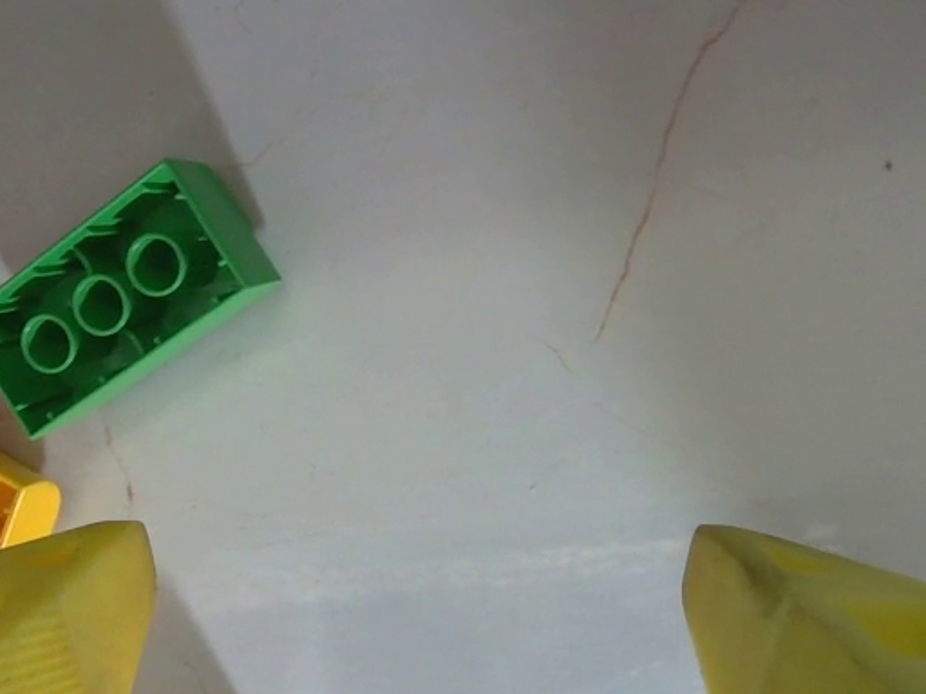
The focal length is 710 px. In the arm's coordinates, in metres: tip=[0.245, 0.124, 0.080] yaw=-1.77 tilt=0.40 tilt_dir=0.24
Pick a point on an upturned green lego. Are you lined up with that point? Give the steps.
Upturned green lego: pixel (118, 293)
Spot straight below the gripper: (473, 424)
Error right in the picture ≈ -0.076 m
Error up in the picture ≈ 0.029 m
Picture right, in the arm's axes = (cos(yaw), sin(yaw)) = (cos(-1.77), sin(-1.77)) = (-0.198, -0.980)
Picture up, in the arm's axes = (-sin(yaw), cos(yaw)) = (0.980, -0.198)
Move = error right × picture right + error up × picture up = -0.076 × (-0.198, -0.980) + 0.029 × (0.980, -0.198) = (0.043, 0.069) m
New position = tip + move = (0.245, 0.124) + (0.043, 0.069) = (0.288, 0.193) m
Length of the move = √(0.043² + 0.069²) = 0.081 m
Lined up (within 0.02 m)? 0.081 ≥ 0.02, so no
